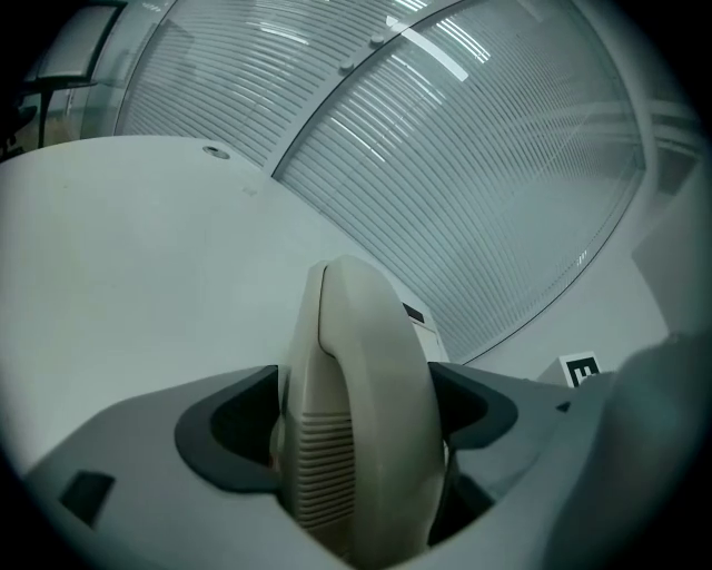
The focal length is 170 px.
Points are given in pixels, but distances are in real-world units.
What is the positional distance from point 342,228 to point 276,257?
287 mm

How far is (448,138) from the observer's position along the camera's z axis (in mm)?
317

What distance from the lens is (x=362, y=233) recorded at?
0.46 m

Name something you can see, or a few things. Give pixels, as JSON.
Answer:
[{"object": "handset", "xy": [357, 379]}]

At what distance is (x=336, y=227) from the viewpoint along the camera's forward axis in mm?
431

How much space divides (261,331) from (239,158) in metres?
0.46

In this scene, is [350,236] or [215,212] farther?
[350,236]

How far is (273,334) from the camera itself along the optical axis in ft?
0.45

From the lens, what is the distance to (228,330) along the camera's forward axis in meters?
0.11

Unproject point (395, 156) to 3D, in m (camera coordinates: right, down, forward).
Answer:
(0.099, -0.325, 0.359)

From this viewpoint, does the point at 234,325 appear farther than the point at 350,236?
No

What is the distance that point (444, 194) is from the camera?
0.39 metres

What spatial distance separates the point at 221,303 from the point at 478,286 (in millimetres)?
678

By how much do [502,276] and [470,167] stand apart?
0.39m

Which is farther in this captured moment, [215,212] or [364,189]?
[364,189]

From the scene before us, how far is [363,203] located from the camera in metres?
0.42

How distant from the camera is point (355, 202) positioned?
0.42 metres

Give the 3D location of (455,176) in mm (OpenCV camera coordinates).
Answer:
(265, -289, 364)
